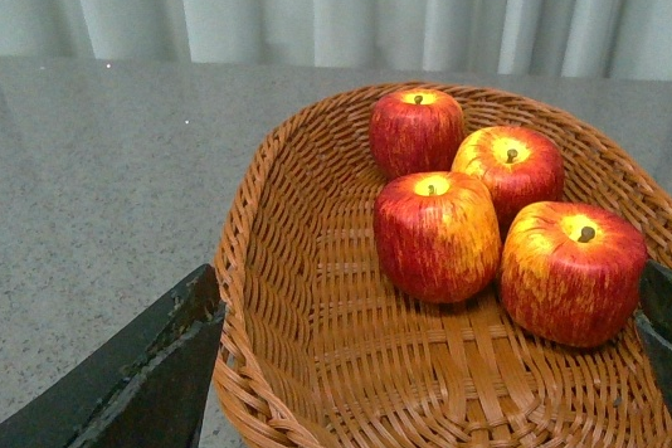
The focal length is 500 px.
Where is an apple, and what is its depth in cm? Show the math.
Location: (438, 238)
Edge pixels: (437, 171), (437, 302)
Size in pixels = 302 − 171 = 131 px
True size ≈ 7.0 cm
Depth = focal length × true size / size in pixels = 500 × 7.0 / 131 = 26.7 cm
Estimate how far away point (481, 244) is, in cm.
25.5
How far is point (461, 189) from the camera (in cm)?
26.2
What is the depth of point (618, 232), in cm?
23.8
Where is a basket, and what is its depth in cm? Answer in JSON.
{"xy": [337, 365], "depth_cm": 24.3}
